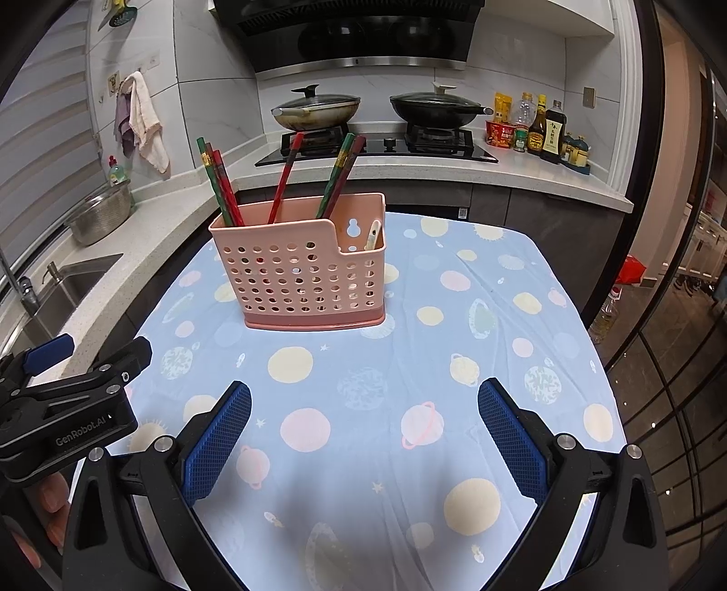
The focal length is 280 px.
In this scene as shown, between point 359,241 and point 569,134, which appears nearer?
point 359,241

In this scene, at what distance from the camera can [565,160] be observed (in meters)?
0.793

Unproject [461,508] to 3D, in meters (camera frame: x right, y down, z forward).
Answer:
(0.082, 0.172, 0.184)

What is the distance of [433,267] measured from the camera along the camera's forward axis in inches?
16.67

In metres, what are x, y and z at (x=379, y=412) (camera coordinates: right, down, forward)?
(0.014, 0.103, 0.259)

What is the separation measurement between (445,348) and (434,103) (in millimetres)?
771

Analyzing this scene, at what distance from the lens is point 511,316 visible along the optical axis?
34.3 cm

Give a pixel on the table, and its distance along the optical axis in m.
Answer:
[523,318], 0.338 m

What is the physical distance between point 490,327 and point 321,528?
0.957ft

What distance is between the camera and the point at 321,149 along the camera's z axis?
0.818 meters

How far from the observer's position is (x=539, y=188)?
64.2cm

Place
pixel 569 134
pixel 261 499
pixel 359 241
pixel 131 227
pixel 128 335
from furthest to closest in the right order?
pixel 569 134 → pixel 131 227 → pixel 128 335 → pixel 359 241 → pixel 261 499

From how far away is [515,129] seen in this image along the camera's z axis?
0.857 meters

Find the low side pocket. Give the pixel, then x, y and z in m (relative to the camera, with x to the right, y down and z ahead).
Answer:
(374, 234), at (0.010, -0.081, 0.316)

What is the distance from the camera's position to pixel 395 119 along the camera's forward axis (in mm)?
1037

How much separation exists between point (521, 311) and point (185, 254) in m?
0.642

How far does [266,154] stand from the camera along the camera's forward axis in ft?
2.950

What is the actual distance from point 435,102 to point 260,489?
0.973m

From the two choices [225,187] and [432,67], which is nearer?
[225,187]
